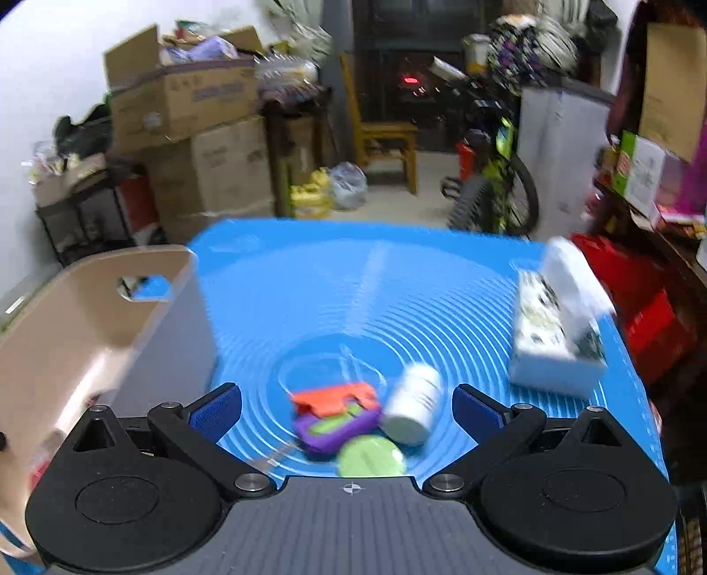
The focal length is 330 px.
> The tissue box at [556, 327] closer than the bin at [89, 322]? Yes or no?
Yes
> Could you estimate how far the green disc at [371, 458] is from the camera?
0.220 m
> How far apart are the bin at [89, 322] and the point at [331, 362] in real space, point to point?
0.302 m
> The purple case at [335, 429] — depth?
0.239 m
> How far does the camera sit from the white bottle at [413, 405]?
0.232 m
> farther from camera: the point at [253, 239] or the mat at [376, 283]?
The point at [253, 239]
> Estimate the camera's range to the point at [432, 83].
2.426 m
